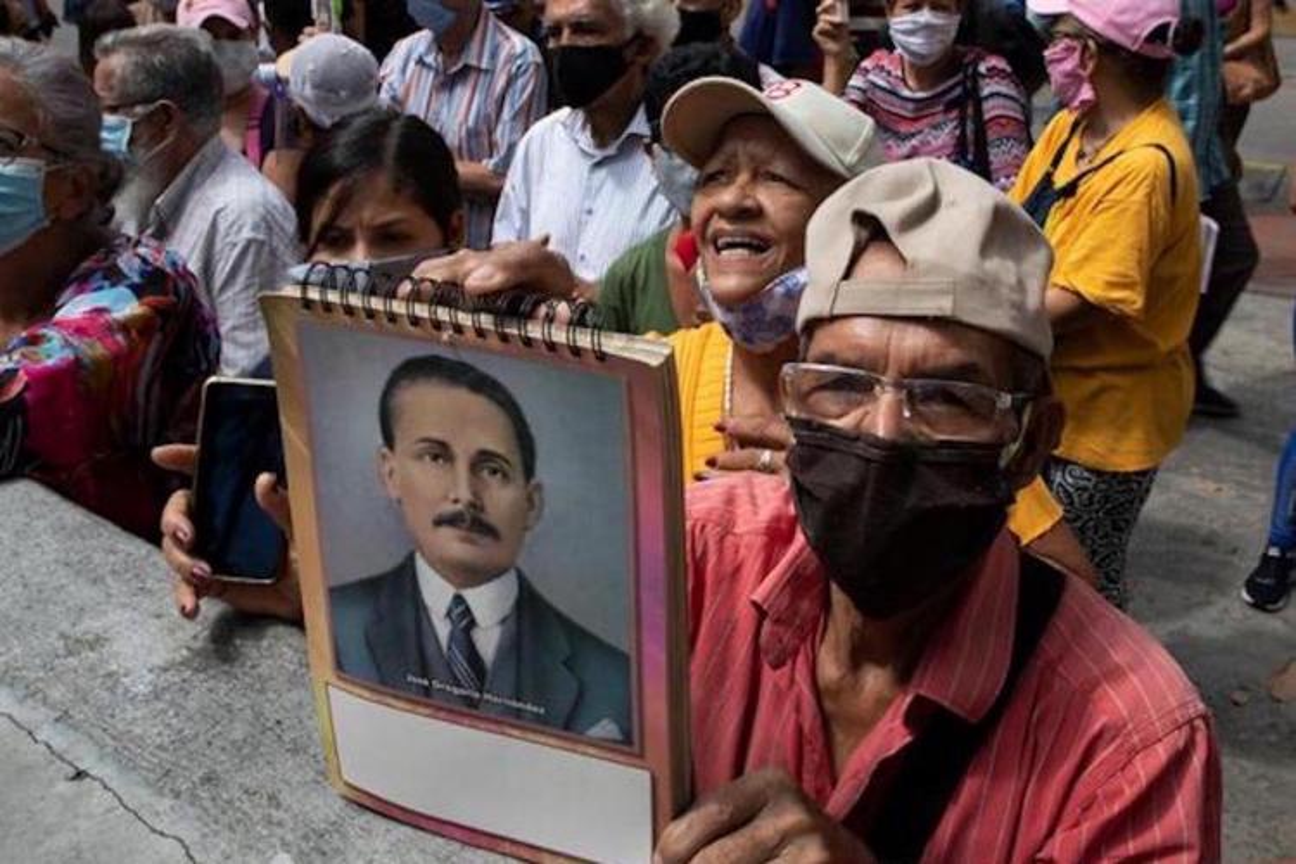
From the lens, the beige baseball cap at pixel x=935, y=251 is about 1.6 meters away.
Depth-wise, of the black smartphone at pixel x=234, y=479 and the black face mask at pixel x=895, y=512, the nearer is the black face mask.
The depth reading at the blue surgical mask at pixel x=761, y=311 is 2.2 meters.
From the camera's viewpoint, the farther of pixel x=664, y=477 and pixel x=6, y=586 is pixel x=6, y=586.
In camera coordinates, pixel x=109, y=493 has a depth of 2.3 meters.
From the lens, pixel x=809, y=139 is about 2.2 meters away.
